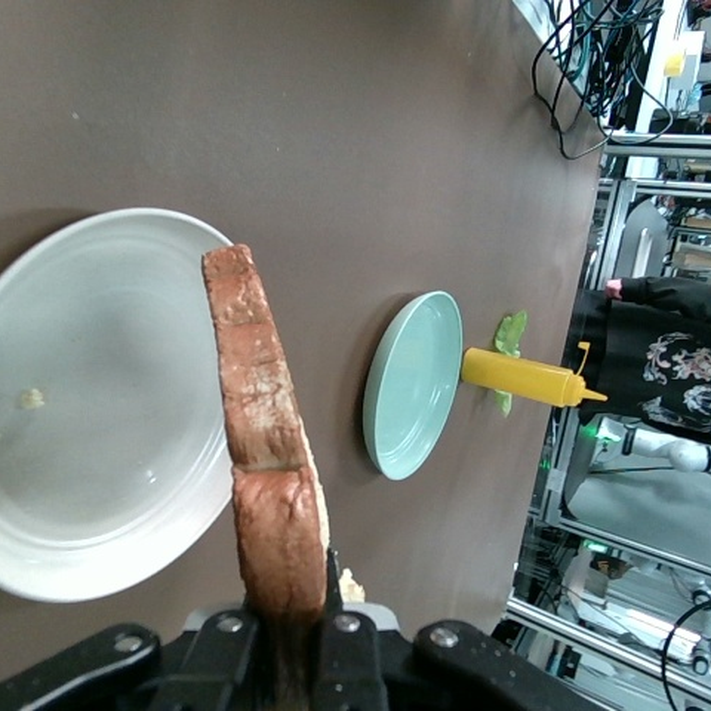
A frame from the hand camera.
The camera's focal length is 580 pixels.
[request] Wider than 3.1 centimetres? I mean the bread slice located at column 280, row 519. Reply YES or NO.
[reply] NO
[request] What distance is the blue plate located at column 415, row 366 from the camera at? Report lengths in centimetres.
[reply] 61.4 centimetres
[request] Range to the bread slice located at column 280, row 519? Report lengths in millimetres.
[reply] 117 millimetres
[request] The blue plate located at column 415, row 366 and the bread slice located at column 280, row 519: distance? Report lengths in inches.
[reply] 20.0 inches
